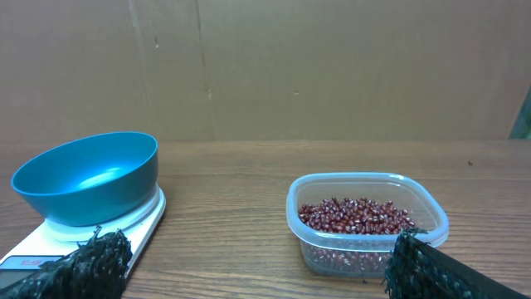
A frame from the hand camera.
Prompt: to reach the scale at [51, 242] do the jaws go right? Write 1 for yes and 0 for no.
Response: 0

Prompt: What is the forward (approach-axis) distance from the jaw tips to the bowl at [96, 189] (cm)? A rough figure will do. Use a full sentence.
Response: Along the gripper's pointing direction, the bowl at [96, 189] lies ahead of the fingertips by 17 cm.

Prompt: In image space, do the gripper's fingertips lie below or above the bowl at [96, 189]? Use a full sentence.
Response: In the picture, the gripper's fingertips are below the bowl at [96, 189].

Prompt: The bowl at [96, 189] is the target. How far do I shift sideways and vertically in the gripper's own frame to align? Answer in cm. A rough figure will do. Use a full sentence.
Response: Aligning the claw with the bowl at [96, 189] in the gripper frame takes 18 cm to the left and 9 cm down.

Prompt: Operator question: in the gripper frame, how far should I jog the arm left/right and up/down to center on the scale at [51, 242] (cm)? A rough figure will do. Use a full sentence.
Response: The alignment correction needed for the scale at [51, 242] in gripper coordinates is 26 cm to the left and 17 cm down.

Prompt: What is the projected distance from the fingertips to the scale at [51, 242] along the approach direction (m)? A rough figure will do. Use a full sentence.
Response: The forward distance from the fingertips along the approach axis to the scale at [51, 242] is 0.18 m.

